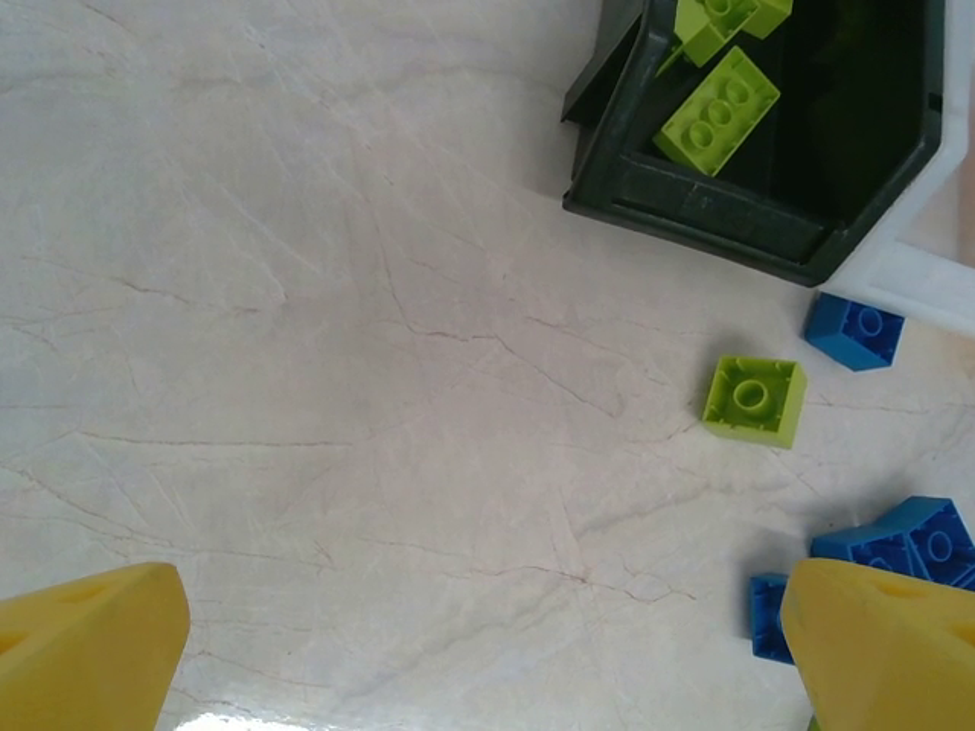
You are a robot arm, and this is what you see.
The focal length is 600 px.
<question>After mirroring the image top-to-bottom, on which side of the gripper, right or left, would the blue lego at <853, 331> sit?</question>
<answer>right</answer>
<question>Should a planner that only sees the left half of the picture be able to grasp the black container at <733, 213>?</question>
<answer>no</answer>
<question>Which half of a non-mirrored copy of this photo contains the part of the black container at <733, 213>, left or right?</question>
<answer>right</answer>
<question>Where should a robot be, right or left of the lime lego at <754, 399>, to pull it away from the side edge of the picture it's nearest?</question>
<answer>left</answer>
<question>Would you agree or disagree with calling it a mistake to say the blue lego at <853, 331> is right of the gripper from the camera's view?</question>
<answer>disagree</answer>
